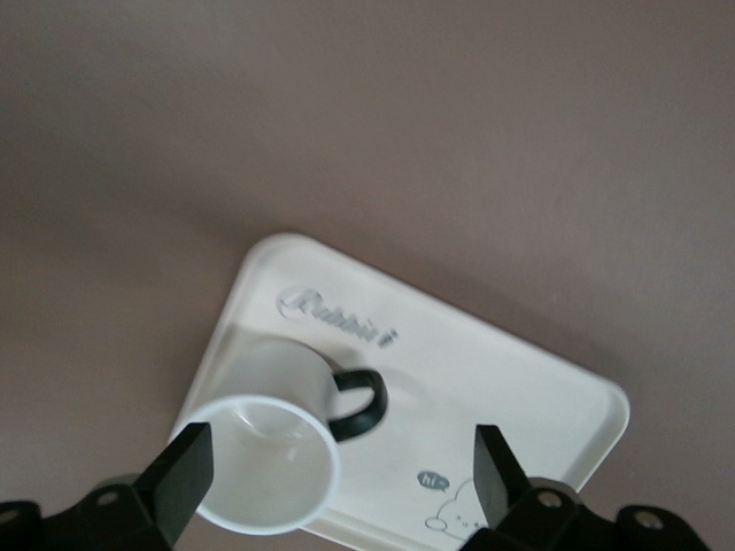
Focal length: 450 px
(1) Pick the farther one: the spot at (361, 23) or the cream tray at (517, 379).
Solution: The cream tray at (517, 379)
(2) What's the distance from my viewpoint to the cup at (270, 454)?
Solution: About 317 millimeters
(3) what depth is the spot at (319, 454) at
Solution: About 280 millimeters
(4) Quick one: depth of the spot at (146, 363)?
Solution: About 328 millimeters
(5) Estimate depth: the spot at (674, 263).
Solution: About 310 millimeters
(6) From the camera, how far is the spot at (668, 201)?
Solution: About 298 millimeters
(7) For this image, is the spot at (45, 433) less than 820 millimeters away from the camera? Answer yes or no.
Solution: Yes
